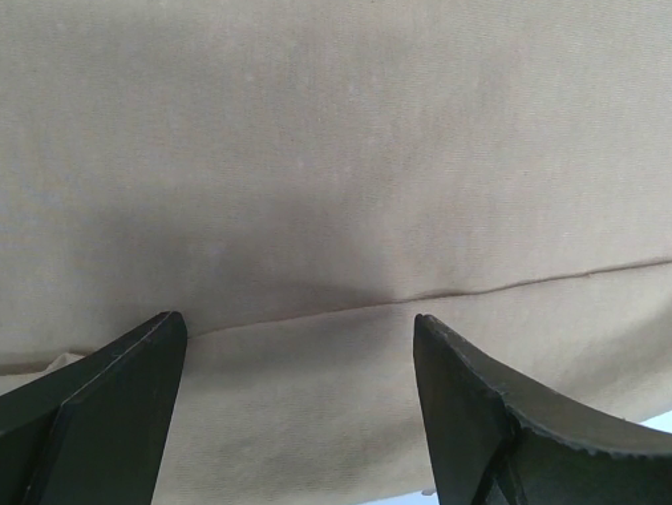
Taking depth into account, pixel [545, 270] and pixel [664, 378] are eighty-four millimetres apart.
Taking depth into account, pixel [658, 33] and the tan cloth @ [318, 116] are one hundred eleven millimetres apart.
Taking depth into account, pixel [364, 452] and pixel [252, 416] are forty-five millimetres apart.
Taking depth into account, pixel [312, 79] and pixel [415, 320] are seventy-five millimetres apart.
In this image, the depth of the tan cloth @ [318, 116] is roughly one hundred forty millimetres.
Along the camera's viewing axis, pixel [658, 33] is one hundred fifty-nine millimetres out.
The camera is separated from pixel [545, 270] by one hundred eighty millimetres.
